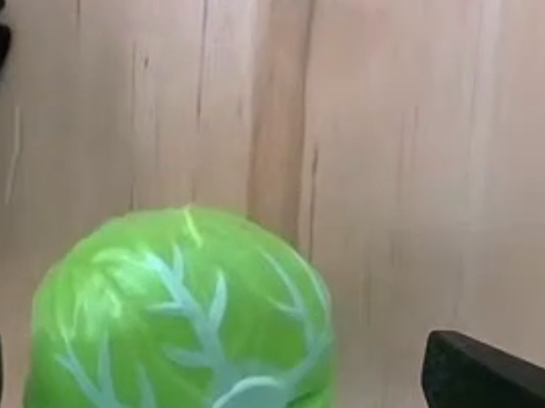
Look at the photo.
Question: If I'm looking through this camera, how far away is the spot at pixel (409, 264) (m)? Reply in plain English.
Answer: From the viewpoint of this photo, the spot at pixel (409, 264) is 0.124 metres away.

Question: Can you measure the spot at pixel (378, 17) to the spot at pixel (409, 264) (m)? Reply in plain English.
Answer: Taking depth into account, the spot at pixel (378, 17) and the spot at pixel (409, 264) are 0.044 metres apart.

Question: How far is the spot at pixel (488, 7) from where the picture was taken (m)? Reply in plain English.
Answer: Looking through the camera, the spot at pixel (488, 7) is about 0.122 metres away.

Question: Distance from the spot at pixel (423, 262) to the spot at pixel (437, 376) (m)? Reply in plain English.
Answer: As the crow flies, the spot at pixel (437, 376) to the spot at pixel (423, 262) is 0.024 metres.

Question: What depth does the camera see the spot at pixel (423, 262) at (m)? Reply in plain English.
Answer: Looking through the camera, the spot at pixel (423, 262) is about 0.124 metres away.

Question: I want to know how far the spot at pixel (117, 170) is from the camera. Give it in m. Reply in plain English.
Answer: The estimated depth of the spot at pixel (117, 170) from the camera is 0.118 metres.

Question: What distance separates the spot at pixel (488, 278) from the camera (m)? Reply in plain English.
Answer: The spot at pixel (488, 278) appears at a camera distance of 0.125 metres.

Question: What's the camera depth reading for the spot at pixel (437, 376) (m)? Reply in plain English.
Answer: The distance from the camera to the spot at pixel (437, 376) is 0.107 metres.

